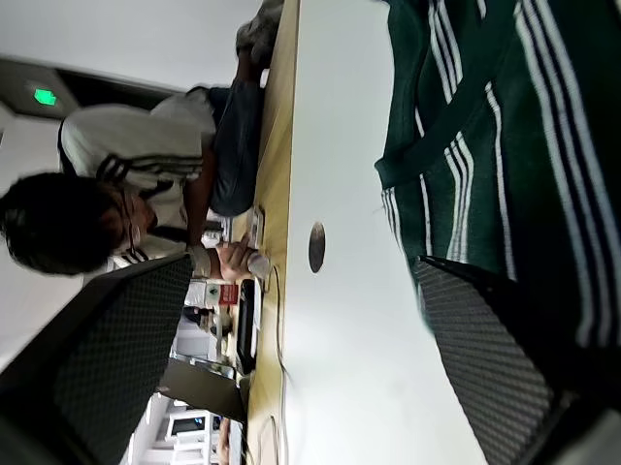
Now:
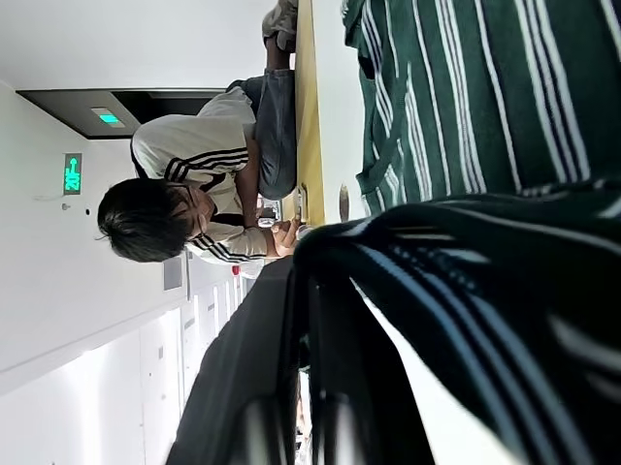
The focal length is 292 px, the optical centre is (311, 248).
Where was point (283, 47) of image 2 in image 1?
[257, 61]
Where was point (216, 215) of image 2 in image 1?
[155, 227]
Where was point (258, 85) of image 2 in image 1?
[223, 96]
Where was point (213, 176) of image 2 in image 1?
[158, 183]
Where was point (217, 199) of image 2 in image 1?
[159, 209]
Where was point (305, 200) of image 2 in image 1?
[261, 224]
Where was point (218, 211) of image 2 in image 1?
[158, 223]
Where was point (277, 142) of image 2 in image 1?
[238, 158]
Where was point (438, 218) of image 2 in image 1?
moved
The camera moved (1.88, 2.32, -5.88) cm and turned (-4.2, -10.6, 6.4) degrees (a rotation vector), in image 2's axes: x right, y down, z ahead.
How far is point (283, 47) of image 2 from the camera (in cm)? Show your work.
Same point in image 1: (257, 61)
Lens distortion: small
Without the rotation = (257, 61) rotated by (4.2, 10.6, -6.4) degrees = (288, 39)
Disparity in y = 39 − 47 = -8 px, too small to triangulate
Estimated depth ≈ 85.4 cm
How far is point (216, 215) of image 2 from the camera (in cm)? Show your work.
Same point in image 1: (155, 227)
Lens distortion: small
Without the rotation = (155, 227) rotated by (4.2, 10.6, -6.4) degrees = (216, 221)
Disparity in y = 221 − 215 = 6 px, too small to triangulate
Estimated depth ≈ 91.6 cm
